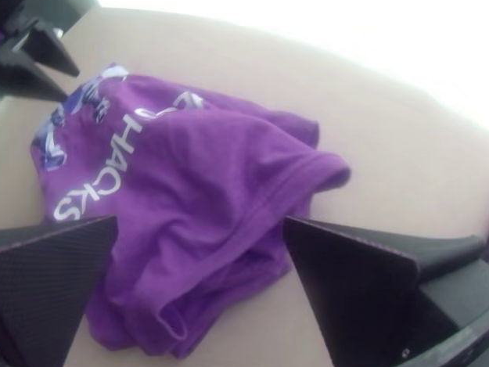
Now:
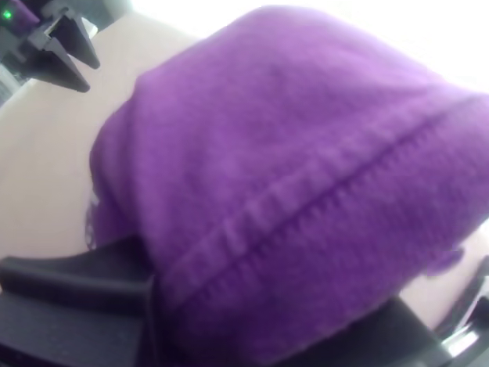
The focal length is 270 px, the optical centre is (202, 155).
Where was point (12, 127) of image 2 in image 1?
out of view
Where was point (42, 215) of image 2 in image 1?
[20, 211]
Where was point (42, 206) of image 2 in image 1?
[19, 203]
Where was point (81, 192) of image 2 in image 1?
hidden
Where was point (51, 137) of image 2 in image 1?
[25, 138]
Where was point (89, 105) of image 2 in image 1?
hidden
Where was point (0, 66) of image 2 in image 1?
out of view
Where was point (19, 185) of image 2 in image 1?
[2, 189]
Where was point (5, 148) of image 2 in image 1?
out of view
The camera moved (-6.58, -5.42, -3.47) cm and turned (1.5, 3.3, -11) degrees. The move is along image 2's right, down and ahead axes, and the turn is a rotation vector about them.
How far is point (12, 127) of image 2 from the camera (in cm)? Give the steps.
Match in image 1: out of view, so can't triangulate
Depth ~ 51.3 cm
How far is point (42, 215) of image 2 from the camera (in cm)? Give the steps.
Match in image 1: (20, 211)
Lens distortion: too large to triangulate
Depth ~ 35.4 cm
